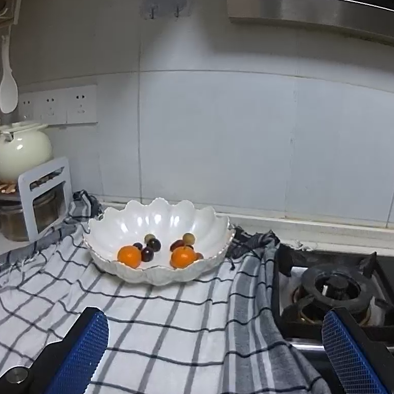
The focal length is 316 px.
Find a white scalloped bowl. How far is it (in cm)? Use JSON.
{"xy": [160, 217], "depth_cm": 69.5}
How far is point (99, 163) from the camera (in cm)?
72.3
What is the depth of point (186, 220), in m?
0.693
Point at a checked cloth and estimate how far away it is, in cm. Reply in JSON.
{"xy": [160, 355], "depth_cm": 38.7}
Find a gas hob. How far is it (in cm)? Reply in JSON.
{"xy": [339, 289], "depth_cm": 44.9}
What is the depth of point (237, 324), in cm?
42.8
